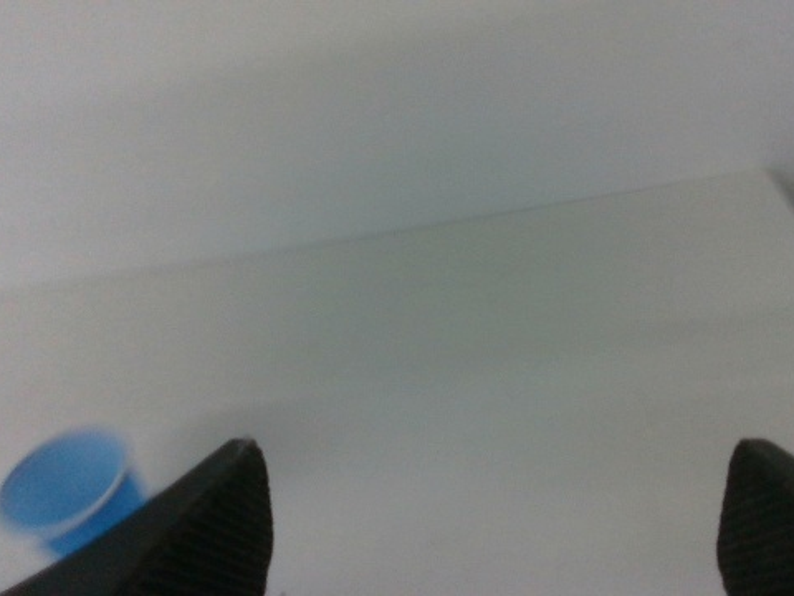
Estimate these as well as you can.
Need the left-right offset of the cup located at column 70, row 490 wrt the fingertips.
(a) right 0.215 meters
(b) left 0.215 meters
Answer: (b) left 0.215 meters
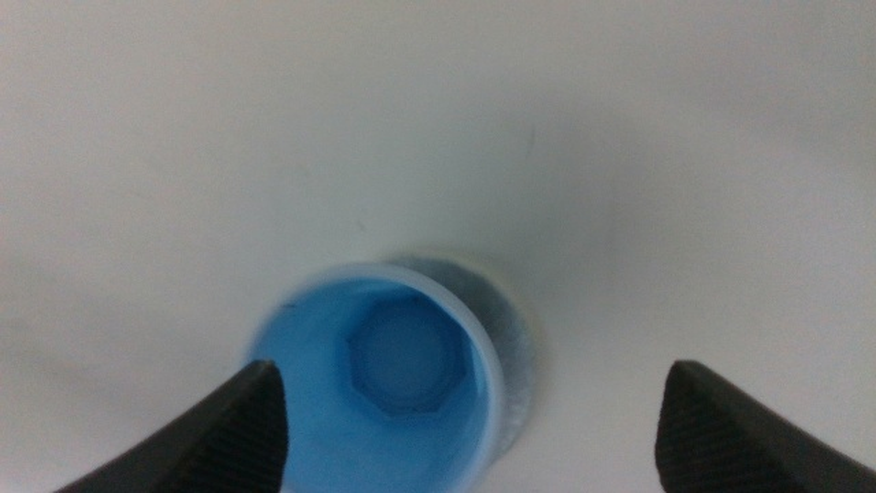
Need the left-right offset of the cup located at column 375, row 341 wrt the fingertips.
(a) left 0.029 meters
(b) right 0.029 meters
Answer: (a) left 0.029 meters
